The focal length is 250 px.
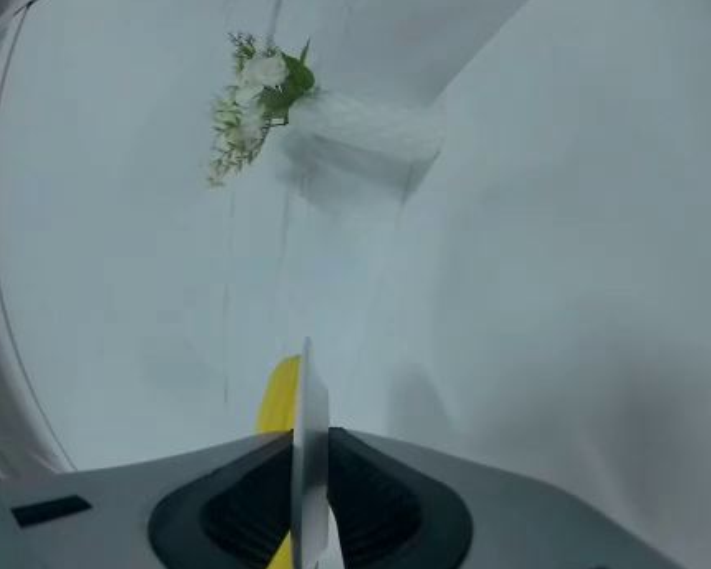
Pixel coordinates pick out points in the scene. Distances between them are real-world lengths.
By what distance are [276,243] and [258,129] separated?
0.236 m

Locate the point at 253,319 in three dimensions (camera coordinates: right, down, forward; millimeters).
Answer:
(-240, 80, 547)

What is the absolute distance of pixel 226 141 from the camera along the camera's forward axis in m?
0.303

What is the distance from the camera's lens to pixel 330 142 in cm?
45.5

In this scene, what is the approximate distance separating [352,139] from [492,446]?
38.1 centimetres

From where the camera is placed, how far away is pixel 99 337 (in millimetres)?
521

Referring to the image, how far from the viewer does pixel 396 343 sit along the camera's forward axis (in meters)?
0.354

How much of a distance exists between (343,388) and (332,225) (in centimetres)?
40.6

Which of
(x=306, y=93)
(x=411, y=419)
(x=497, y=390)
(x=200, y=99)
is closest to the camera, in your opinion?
(x=497, y=390)

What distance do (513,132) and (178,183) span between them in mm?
589

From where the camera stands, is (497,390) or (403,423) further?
(403,423)

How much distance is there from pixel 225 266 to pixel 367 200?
13.30 inches

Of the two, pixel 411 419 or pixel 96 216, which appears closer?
pixel 411 419

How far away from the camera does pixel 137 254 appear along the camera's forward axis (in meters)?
0.480

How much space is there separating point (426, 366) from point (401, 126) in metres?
0.309

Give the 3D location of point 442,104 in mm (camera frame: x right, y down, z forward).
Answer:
(143, -282, 349)

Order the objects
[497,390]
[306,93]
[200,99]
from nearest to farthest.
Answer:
[497,390], [306,93], [200,99]

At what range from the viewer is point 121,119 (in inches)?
15.29

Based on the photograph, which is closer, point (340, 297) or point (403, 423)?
point (403, 423)

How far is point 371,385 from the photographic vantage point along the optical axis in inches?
16.27

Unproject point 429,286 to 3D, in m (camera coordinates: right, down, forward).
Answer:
(0.088, 0.001, 0.294)

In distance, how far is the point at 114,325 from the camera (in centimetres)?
51.9

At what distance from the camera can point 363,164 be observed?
0.471 meters
